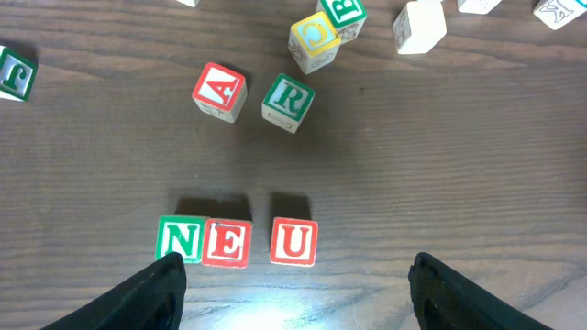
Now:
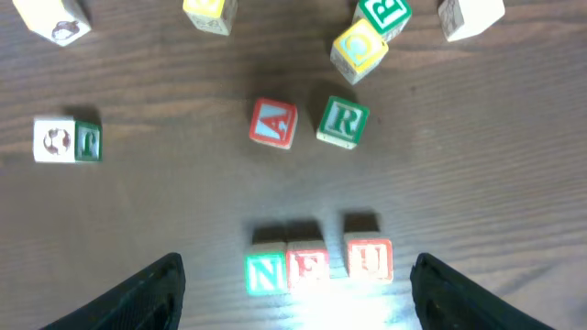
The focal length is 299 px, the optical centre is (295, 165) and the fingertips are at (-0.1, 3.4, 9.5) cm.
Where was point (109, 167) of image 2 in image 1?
[35, 108]
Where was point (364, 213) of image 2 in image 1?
[298, 199]
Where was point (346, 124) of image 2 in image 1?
[291, 101]
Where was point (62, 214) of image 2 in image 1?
out of view
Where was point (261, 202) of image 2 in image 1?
[193, 171]
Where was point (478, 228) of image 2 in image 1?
[407, 231]
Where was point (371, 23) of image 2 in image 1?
[328, 16]
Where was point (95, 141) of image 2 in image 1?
[25, 77]
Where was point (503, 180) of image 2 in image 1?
[434, 187]
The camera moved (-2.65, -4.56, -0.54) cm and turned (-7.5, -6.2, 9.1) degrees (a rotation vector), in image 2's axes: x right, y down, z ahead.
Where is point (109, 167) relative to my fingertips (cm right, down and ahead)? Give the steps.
Same point in image 1: (35, 108)
Lens distortion: small
Without the rotation = (35, 108) rotated by (7.5, 6.2, -9.1) degrees = (74, 110)
Parallax in y = 110 − 167 = -57 px
Pixels from centre = 110 − 165 = -55 px
Depth = (focal length × move down − pixels from centre × move ahead) / parallax = (299 × (-4.56) − (-55) × (-0.54)) / (-57) = (-1363.44 − 29.7) / (-57) = -1393.14 / (-57) = 24.4 cm
Right of the camera ≈ -15.4 cm
Down from the camera ≈ 0.2 cm
From the fingertips = (right, down, depth) − fingertips = (-15.4, 0.2, 24.4) − (-0.1, 3.4, 9.5) = (-15.3, -3.2, 14.9) cm
Between the fingers? no
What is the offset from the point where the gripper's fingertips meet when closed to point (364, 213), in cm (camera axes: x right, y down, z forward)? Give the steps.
Same point in image 1: (298, 199)
Lens distortion: small
Without the rotation = (298, 199) rotated by (7.5, 6.2, -9.1) degrees = (333, 156)
Parallax in y = 156 − 213 = -57 px
Pixels from centre = 156 − 165 = -9 px
Depth = (focal length × move down − pixels from centre × move ahead) / parallax = (299 × (-4.56) − (-9) × (-0.54)) / (-57) = (-1363.44 − 4.86) / (-57) = -1368.3 / (-57) = 24.0 cm
Right of the camera = (x − centre x) × depth / focal length = (364 − 295) × 24.0 / 299 = 5.5 cm
Down from the camera = (y − centre y) × depth / focal length = (213 − 165) × 24.0 / 299 = 3.9 cm
From the fingertips = (right, down, depth) − fingertips = (5.5, 3.9, 24.0) − (-0.1, 3.4, 9.5) = (5.6, 0.5, 14.5) cm
Between the fingers? no
